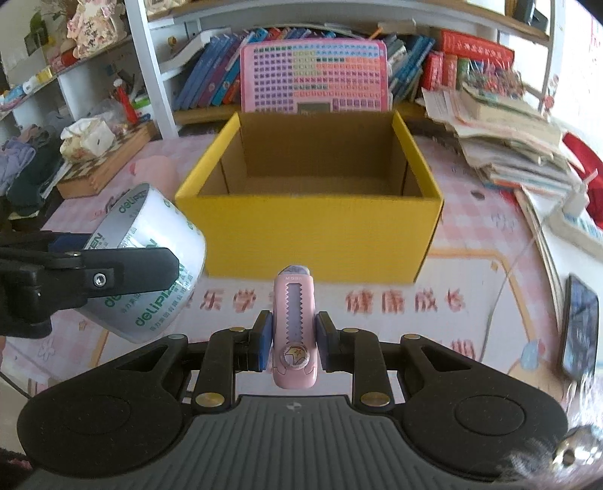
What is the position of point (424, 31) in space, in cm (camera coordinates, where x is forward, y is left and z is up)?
(50.8, -35.2, 57.8)

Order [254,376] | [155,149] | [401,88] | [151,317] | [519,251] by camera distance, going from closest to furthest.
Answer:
[151,317], [254,376], [519,251], [401,88], [155,149]

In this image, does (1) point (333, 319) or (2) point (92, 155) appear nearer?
(1) point (333, 319)

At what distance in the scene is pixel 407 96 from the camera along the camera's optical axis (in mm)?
576

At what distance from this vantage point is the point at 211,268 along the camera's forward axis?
316 mm

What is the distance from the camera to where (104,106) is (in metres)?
0.616

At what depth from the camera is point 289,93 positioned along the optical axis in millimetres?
540

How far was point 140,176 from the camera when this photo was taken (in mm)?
396

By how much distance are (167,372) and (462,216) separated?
42.9cm

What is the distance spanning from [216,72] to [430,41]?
52.6 cm

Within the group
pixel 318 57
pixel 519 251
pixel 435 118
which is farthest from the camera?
pixel 318 57

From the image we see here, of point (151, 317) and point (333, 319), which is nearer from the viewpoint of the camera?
point (151, 317)

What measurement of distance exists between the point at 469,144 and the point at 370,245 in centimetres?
33.4

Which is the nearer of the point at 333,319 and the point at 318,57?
the point at 333,319

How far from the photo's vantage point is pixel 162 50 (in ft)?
1.821

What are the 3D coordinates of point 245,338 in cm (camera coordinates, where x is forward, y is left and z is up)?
(9.7, 1.6, -3.1)

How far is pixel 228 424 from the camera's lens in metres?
0.048

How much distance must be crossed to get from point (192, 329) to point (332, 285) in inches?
6.40

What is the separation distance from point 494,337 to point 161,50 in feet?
2.960

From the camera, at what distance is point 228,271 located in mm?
318

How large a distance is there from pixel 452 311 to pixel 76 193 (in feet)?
2.446

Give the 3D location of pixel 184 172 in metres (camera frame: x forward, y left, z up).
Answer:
(0.509, 0.208, 0.153)

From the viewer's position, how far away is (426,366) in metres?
0.066
